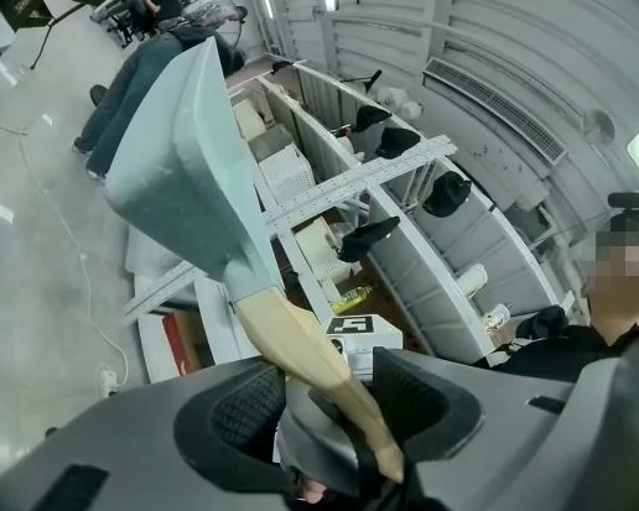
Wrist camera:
Out of pixel [264, 129] and pixel [325, 105], the one further from the camera is pixel [325, 105].
The camera's distance to pixel [259, 137] comes out to 97.6 cm.
The depth of pixel [417, 291] is 82.9 cm.
Pixel [457, 265] is at a depth of 105.4 cm.
The vector from pixel [325, 105] to pixel [417, 291] has a length of 186.2 cm.
Judging by eye, pixel [410, 99] is 105.0 cm from the camera.
Seen from the camera, pixel [301, 141] lies at a depth of 138.2 cm.
Pixel [259, 137] and pixel [264, 129] are 9.1 cm apart.
